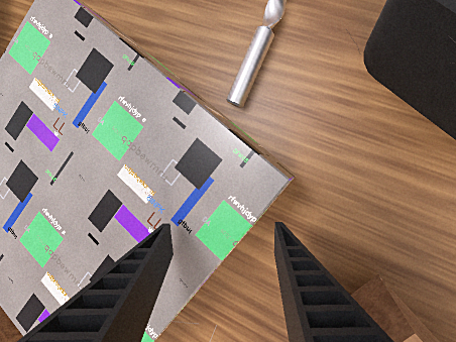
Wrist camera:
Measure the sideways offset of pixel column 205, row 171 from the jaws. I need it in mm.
left 8 mm

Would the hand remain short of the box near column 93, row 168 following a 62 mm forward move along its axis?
no

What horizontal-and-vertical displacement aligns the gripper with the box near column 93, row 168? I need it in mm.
left 69 mm, then up 24 mm

